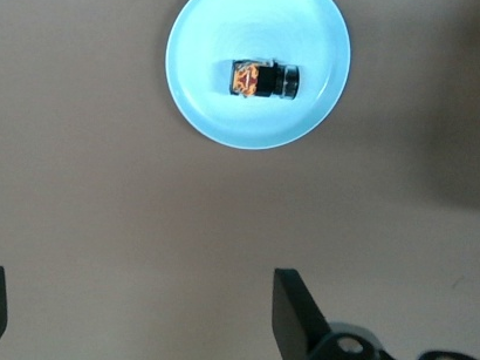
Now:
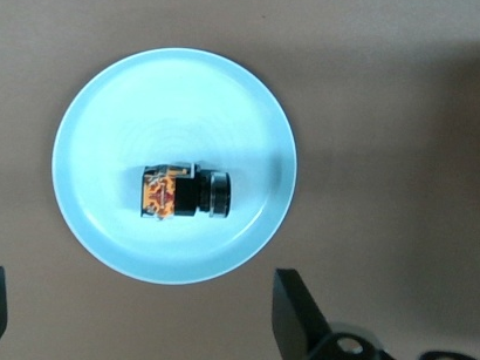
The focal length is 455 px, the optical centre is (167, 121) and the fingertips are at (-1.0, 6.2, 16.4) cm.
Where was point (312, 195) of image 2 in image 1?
[358, 86]
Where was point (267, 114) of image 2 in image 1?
[329, 22]
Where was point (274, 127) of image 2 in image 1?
[334, 33]
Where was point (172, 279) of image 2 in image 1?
[251, 146]
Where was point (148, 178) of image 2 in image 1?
[237, 66]
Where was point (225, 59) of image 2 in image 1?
out of view
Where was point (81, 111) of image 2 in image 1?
[187, 16]
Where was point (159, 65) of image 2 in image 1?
out of view
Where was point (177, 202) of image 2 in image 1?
[258, 85]
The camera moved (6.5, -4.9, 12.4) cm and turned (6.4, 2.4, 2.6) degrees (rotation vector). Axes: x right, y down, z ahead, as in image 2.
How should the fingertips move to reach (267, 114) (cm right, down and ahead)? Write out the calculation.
Match in image 1: (329, 22)
Lens distortion: small
Without the rotation = (329, 22) rotated by (-6.4, -2.4, -2.6) degrees = (302, 69)
Parallax in y = 69 - 114 = -45 px
Pixels from centre = 69 - 121 = -52 px
Depth = (focal length * move down - pixels from centre * move ahead) / parallax = (455 * (-4.9) - (-52) * 12.4) / (-45) = (-2229.5 - (-644.8)) / (-45) = -1584.7 / (-45) = 35.2 cm
Right of the camera = (x - centre x) * depth / focal length = (267 - 167) * 35.2 / 455 = 7.7 cm
Down from the camera = (y - centre y) * depth / focal length = (114 - 121) * 35.2 / 455 = -0.5 cm
From the fingertips = (right, down, depth) - fingertips = (7.7, -0.5, 35.2) - (-1.0, 6.2, 16.4) = (8.7, -6.7, 18.8) cm
Between the fingers? no
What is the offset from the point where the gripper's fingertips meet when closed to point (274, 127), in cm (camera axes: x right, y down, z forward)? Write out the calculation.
Match in image 1: (334, 33)
Lens distortion: small
Without the rotation = (334, 33) rotated by (-6.4, -2.4, -2.6) degrees = (307, 79)
Parallax in y = 79 - 127 = -48 px
Pixels from centre = 79 - 121 = -42 px
Depth = (focal length * move down - pixels from centre * move ahead) / parallax = (455 * (-4.9) - (-42) * 12.4) / (-48) = (-2229.5 - (-520.8)) / (-48) = -1708.7 / (-48) = 35.6 cm
Right of the camera = (x - centre x) * depth / focal length = (274 - 167) * 35.6 / 455 = 8.4 cm
Down from the camera = (y - centre y) * depth / focal length = (127 - 121) * 35.6 / 455 = 0.5 cm
From the fingertips = (right, down, depth) - fingertips = (8.4, 0.5, 35.6) - (-1.0, 6.2, 16.4) = (9.4, -5.7, 19.2) cm
Between the fingers? no
